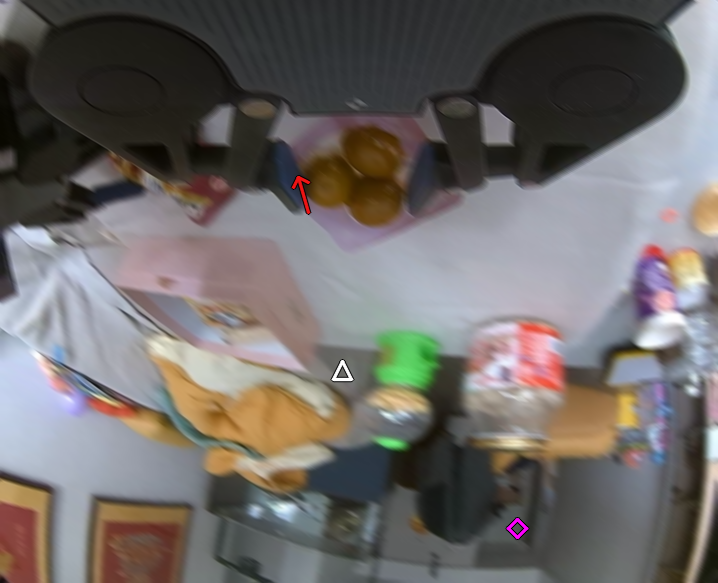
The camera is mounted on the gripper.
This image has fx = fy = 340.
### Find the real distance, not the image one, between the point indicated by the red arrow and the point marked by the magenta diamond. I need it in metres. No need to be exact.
The vector from the point indicated by the red arrow to the point marked by the magenta diamond has a length of 6.01 metres.

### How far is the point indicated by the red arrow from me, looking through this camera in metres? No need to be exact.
Looking through the camera, the point indicated by the red arrow is about 0.13 metres away.

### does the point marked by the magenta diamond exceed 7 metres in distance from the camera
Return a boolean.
false

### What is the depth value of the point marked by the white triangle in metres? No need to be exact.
The depth at the point marked by the white triangle is 1.19 metres.

